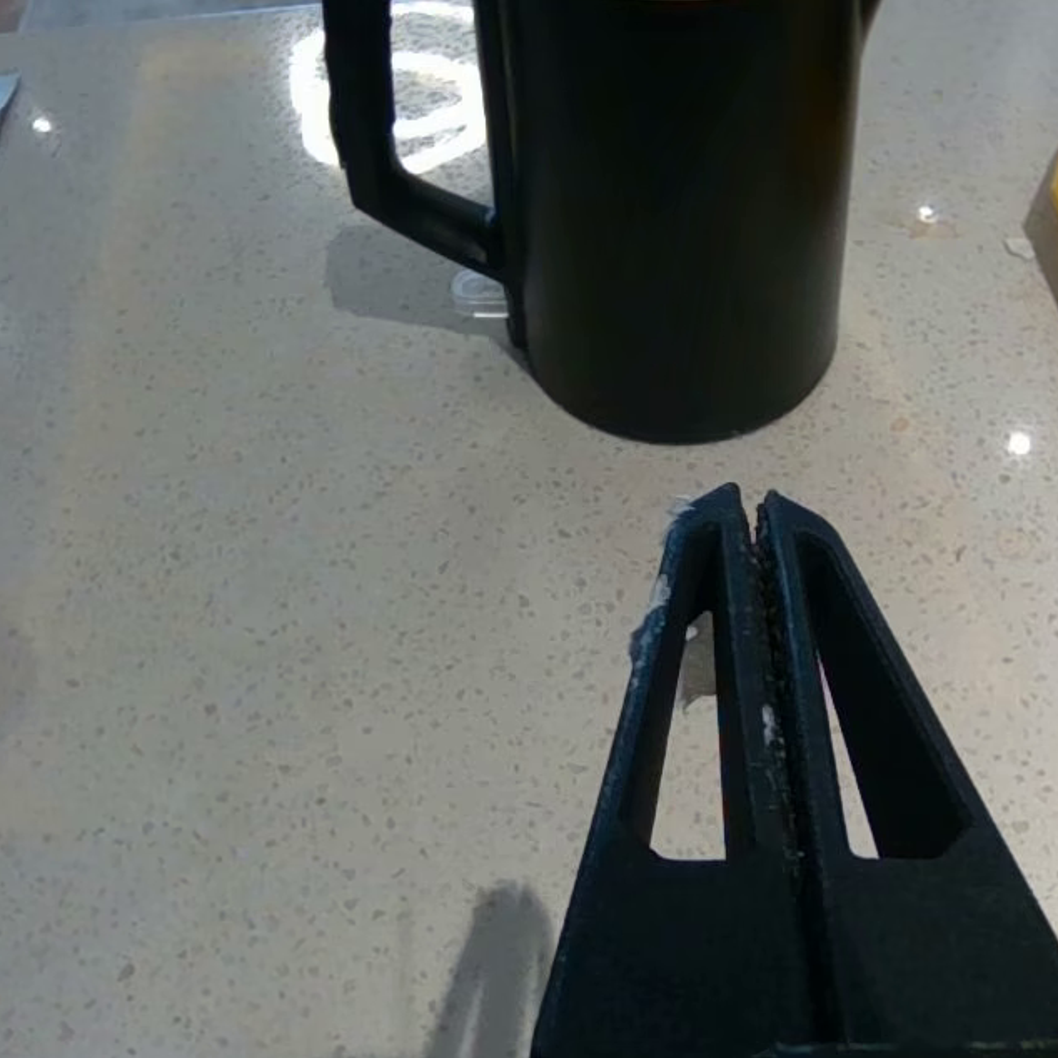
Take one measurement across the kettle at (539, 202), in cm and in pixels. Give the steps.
Physical size ≈ 17.8 cm
Edge pixels: (352, 202), (848, 202)
Size in pixels = 848 - 352 = 496 px
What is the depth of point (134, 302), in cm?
46.8
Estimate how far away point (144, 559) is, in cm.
39.5
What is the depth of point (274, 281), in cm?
47.4
